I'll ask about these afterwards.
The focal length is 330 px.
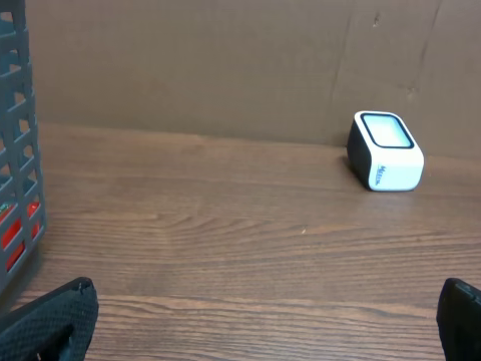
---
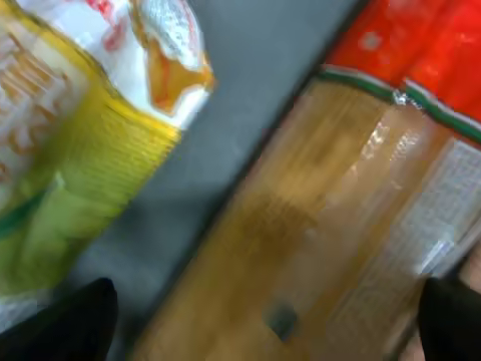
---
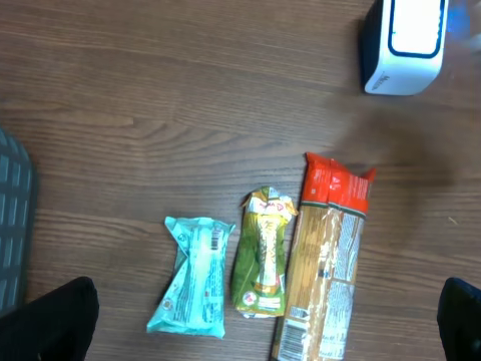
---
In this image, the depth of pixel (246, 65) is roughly 17.3 inches.
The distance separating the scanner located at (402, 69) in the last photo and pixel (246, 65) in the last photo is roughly 8.0 inches.
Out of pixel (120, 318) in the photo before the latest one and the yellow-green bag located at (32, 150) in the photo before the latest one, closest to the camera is the yellow-green bag located at (32, 150) in the photo before the latest one.
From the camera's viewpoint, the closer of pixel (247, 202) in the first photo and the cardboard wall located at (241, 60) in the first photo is pixel (247, 202) in the first photo.
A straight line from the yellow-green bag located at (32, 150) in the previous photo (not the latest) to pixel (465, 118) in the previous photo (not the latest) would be 4.6 inches long.
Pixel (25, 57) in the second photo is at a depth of 3.1 inches.
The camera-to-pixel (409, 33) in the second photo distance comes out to 3.8 inches.
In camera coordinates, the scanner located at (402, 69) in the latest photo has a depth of 15.7 inches.
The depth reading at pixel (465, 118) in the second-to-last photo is 3.4 inches.
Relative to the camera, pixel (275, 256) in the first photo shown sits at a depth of 13.9 inches.
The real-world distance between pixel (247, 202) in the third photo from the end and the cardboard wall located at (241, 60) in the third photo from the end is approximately 10.8 inches.
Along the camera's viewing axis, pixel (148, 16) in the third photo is 17.3 inches out.
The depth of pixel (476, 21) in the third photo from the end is 20.5 inches.
